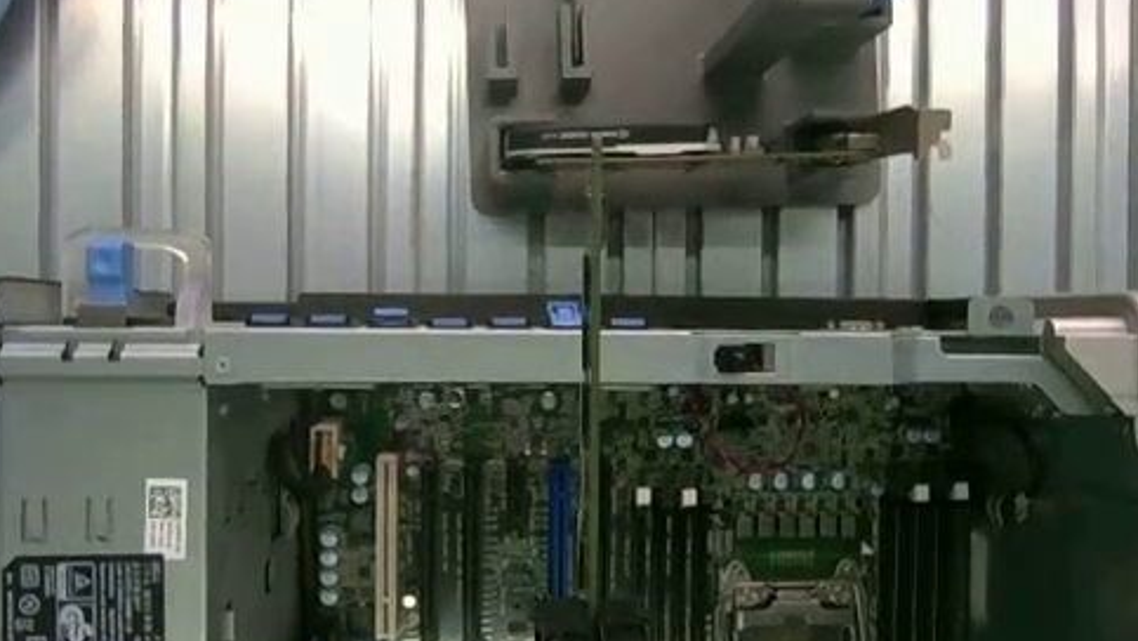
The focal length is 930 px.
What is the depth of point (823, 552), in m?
0.460
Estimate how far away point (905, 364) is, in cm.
31.6
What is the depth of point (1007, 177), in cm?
48.4
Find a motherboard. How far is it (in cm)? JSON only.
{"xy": [733, 524], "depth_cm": 45.6}
